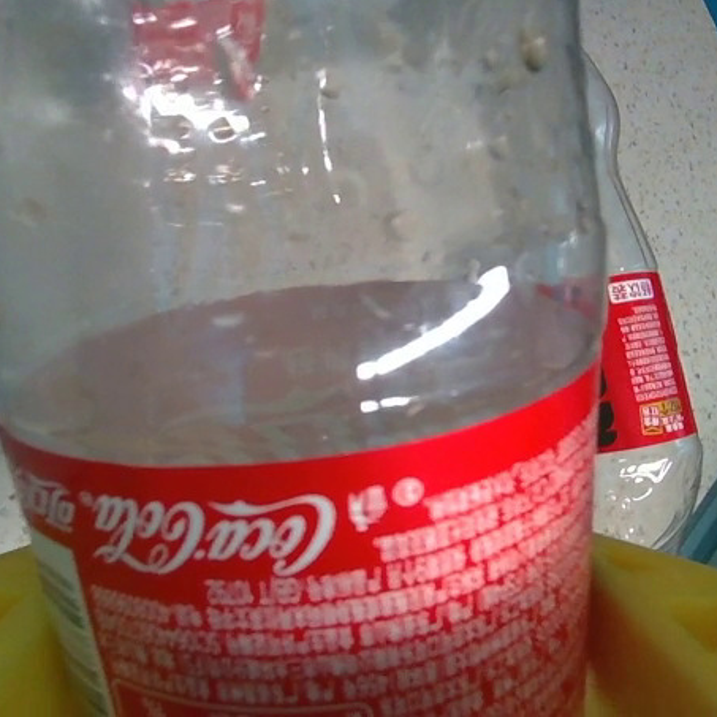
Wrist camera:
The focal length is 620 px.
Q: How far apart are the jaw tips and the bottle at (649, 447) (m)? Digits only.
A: 0.170
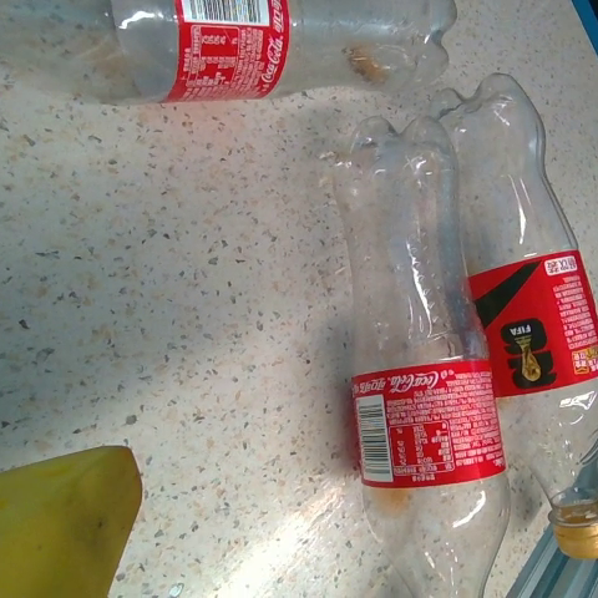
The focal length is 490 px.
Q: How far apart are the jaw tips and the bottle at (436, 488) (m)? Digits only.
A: 0.098
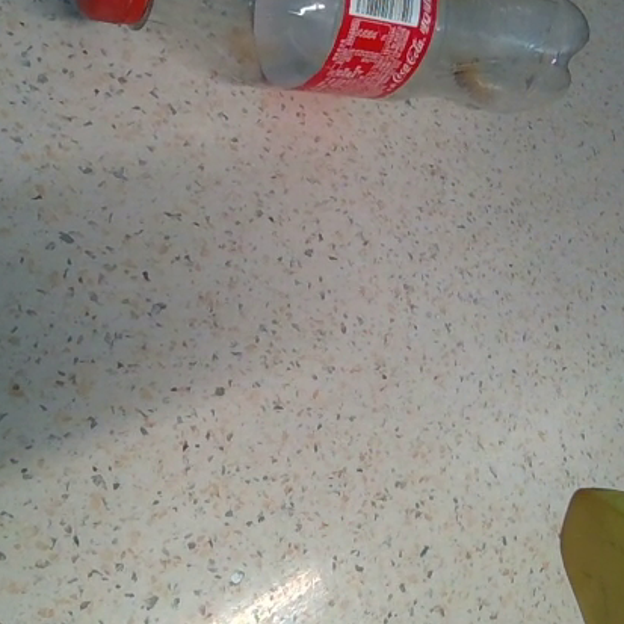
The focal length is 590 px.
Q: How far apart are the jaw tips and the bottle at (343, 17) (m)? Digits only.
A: 0.177
